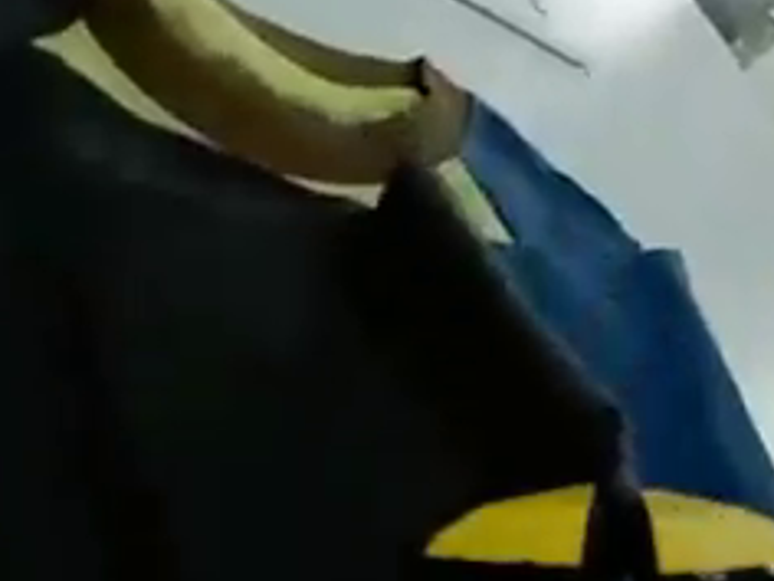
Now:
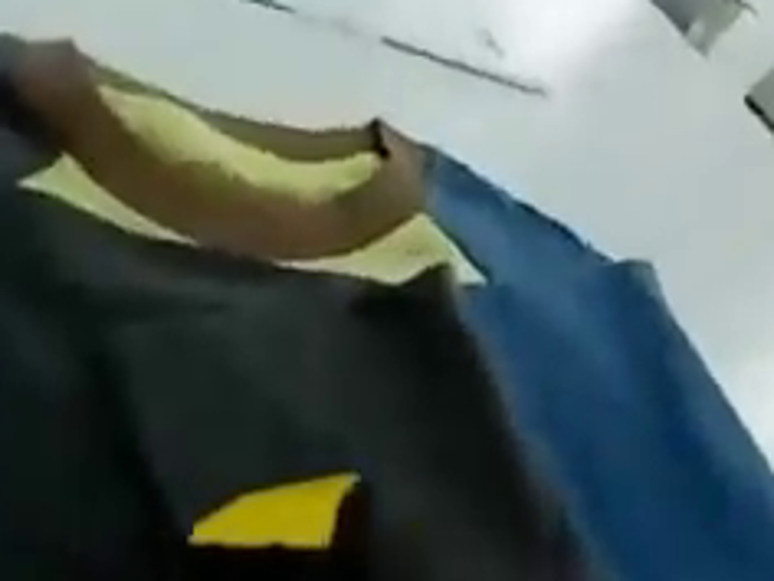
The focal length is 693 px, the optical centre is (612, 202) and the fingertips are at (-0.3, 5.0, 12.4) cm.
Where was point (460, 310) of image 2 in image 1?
[488, 266]
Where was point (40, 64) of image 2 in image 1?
out of view
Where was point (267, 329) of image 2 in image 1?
[271, 246]
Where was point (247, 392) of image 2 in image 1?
[229, 305]
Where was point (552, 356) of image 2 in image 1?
[578, 330]
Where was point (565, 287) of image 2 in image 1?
[594, 262]
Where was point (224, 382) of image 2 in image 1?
[208, 290]
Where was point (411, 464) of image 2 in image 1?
[404, 417]
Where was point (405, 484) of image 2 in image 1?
[401, 441]
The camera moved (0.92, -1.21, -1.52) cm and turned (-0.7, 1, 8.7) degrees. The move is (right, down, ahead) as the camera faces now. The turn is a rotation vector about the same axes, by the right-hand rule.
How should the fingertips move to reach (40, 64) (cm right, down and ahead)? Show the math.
Same point in image 1: out of view, so can't triangulate
Depth by eye ≈ 13.9 cm
Right of the camera ≈ -15.7 cm
Down from the camera ≈ -3.8 cm
From the fingertips = (right, down, depth) - fingertips = (-15.7, -3.8, 13.9) - (-0.3, 5.0, 12.4) = (-15.4, -8.8, 1.5) cm
Is that point where the fingertips would close? no
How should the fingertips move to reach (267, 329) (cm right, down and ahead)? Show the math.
Same point in image 1: (271, 246)
Lens distortion: too large to triangulate
Depth by eye ≈ 14.9 cm
Right of the camera ≈ -8.3 cm
Down from the camera ≈ 3.1 cm
From the fingertips = (right, down, depth) - fingertips = (-8.3, 3.1, 14.9) - (-0.3, 5.0, 12.4) = (-8.0, -1.9, 2.5) cm
Is that point where the fingertips would close? no
